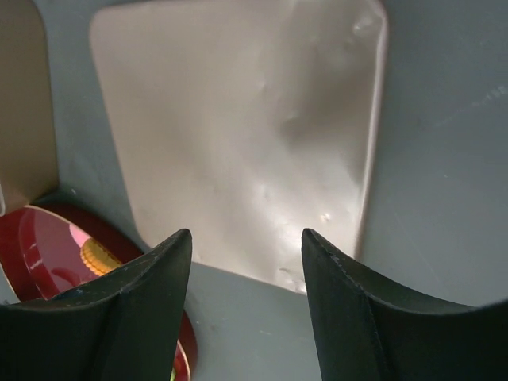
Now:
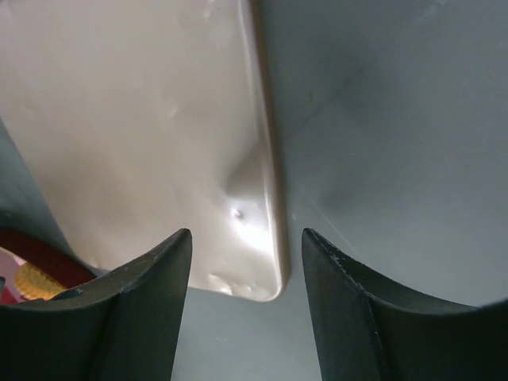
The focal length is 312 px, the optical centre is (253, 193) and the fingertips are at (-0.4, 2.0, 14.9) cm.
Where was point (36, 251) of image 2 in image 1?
[99, 228]
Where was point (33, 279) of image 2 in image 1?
[98, 254]
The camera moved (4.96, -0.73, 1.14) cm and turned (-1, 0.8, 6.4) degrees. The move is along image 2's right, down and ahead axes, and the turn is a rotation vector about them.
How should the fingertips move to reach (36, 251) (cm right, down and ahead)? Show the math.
In image 1: (99, 228)
Lens distortion: small
Corrected for the turn = (99, 228) rotated by (1, -0.8, -6.4) degrees = (99, 240)
Parallax in x = 99 − 36 = 63 px
Pixels from centre = 99 − 253 = -154 px
Depth = (focal length × move right − pixels from centre × move ahead) / parallax = (312 × 4.96 − (-154) × 1.14) / 63 = (1547.52 − (-175.56)) / 63 = 1723.08 / 63 = 27.4 cm
Right of the camera ≈ -19.3 cm
Down from the camera ≈ 5.2 cm
From the fingertips = (right, down, depth) − fingertips = (-19.3, 5.2, 27.4) − (-0.4, 2.0, 14.9) = (-18.9, 3.2, 12.5) cm
Is that point where the fingertips would close? no
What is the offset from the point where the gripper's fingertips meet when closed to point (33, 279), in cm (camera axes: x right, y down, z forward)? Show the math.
In image 1: (98, 254)
Lens distortion: small
Corrected for the turn = (98, 254) rotated by (1, -0.8, -6.4) degrees = (101, 266)
Parallax in x = 101 − 33 = 68 px
Pixels from centre = 101 − 253 = -152 px
Depth = (focal length × move right − pixels from centre × move ahead) / parallax = (312 × 4.96 − (-152) × 1.14) / 68 = (1547.52 − (-173.28)) / 68 = 1720.8 / 68 = 25.3 cm
Right of the camera ≈ -18.1 cm
Down from the camera ≈ 7.1 cm
From the fingertips = (right, down, depth) − fingertips = (-18.1, 7.1, 25.3) − (-0.4, 2.0, 14.9) = (-17.7, 5.1, 10.4) cm
Is that point where the fingertips would close? no
